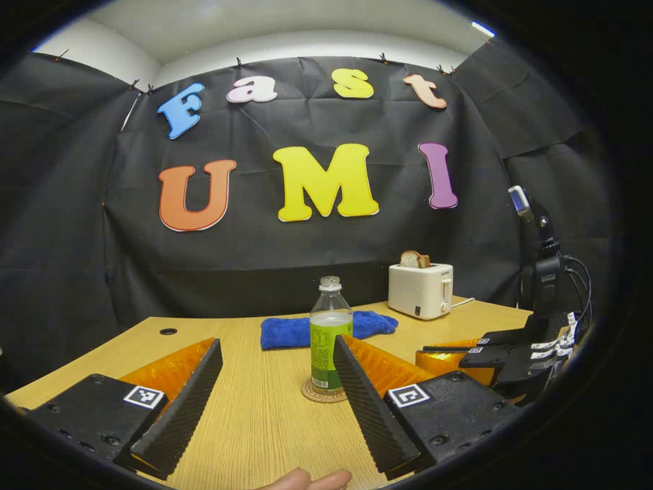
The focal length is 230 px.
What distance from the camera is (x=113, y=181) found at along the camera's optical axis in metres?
0.515

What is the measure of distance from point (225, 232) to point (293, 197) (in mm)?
243

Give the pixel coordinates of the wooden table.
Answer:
(262,428)

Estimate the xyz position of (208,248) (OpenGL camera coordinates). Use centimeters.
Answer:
(-35.1, -1.4, -61.2)

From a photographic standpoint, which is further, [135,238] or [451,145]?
[451,145]

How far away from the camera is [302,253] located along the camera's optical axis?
26.62 inches

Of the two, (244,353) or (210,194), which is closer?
(244,353)

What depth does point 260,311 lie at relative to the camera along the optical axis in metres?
0.653

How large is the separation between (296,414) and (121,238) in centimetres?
78.4

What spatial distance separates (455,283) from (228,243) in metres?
0.772

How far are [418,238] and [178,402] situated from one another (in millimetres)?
809

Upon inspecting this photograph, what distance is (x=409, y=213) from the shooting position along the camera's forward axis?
74.8 centimetres

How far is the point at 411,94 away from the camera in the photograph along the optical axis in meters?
0.758

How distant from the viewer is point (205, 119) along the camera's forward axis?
0.640m

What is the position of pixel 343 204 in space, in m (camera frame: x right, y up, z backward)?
(0.058, 0.144, -0.710)

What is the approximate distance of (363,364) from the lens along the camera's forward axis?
11.3 cm

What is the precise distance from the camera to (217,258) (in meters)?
0.618

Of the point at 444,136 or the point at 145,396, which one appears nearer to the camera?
the point at 145,396
